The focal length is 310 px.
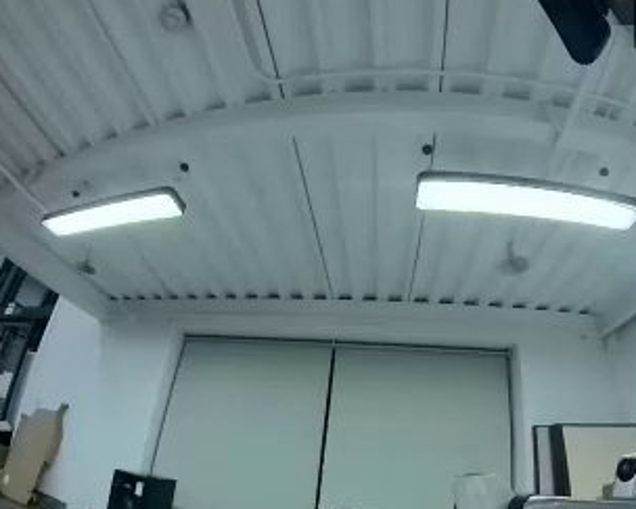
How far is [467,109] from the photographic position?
4.580ft

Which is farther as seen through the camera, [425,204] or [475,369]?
[475,369]

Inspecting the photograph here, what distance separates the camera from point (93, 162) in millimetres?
1882

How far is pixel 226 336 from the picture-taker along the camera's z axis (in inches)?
138.57

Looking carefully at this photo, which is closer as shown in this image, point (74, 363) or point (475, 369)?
point (475, 369)

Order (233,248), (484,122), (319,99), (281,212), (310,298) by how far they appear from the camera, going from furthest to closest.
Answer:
(310,298) → (233,248) → (281,212) → (319,99) → (484,122)

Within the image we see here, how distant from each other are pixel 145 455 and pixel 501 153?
393.8 cm

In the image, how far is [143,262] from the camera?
304.3 centimetres

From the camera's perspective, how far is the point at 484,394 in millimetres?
2642

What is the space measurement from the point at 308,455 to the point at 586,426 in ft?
8.229

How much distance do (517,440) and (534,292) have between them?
1402mm

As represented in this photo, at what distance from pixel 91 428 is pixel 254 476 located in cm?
209.3

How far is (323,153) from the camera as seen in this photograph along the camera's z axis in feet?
6.303

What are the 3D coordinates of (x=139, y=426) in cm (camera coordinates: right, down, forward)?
(-196.2, 170.6, 277.1)

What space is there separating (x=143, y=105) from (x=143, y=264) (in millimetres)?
1822

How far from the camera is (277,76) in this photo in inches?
62.45

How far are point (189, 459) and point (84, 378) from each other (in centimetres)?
185.8

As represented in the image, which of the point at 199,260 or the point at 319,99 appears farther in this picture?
the point at 199,260

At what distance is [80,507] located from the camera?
2.213 m

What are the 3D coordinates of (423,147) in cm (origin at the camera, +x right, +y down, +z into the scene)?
(57.4, -61.5, 177.4)

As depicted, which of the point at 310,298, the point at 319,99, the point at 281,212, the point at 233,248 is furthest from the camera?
the point at 310,298

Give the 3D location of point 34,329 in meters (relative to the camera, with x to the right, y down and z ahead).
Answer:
(-4.909, 0.934, 4.361)

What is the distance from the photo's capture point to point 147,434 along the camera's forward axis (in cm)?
270.0
